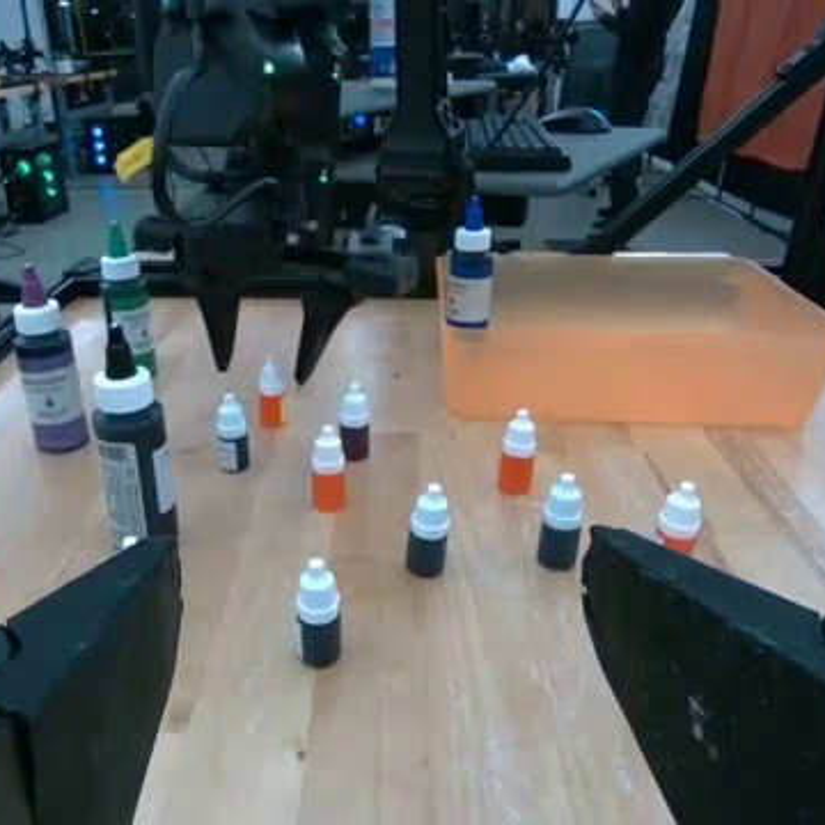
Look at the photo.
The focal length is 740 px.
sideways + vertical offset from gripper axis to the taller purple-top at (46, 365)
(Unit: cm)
Left: 17.3 centimeters; down: 7.0 centimeters.

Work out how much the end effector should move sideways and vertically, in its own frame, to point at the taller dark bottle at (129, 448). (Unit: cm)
Left: 9.6 centimeters; down: 7.9 centimeters.

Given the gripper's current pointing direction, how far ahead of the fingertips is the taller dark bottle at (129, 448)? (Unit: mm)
~235 millimeters.

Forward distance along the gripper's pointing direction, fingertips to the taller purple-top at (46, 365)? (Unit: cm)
~34.7 centimeters.

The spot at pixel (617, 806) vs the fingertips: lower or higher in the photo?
Lower.

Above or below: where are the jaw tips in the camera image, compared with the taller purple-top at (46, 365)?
Below.

